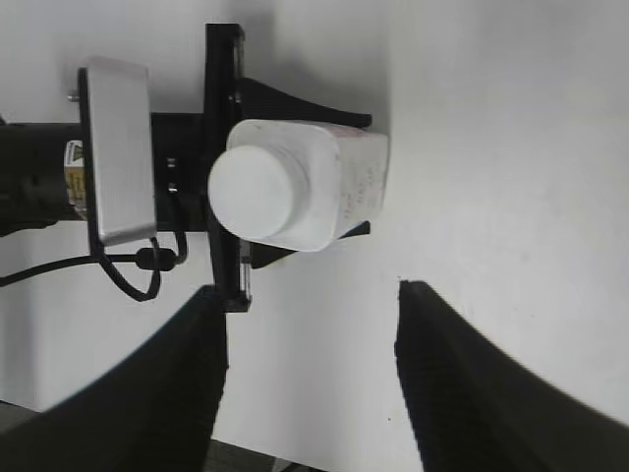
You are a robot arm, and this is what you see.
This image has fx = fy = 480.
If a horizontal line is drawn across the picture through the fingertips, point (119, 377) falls below it.
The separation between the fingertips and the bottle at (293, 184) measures 7.9 cm.
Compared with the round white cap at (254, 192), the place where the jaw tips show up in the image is lower.
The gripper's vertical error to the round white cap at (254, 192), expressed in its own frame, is 0.2 cm up.
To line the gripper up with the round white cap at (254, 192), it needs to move 2.2 cm left.
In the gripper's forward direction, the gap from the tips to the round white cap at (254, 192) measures 8.2 cm.
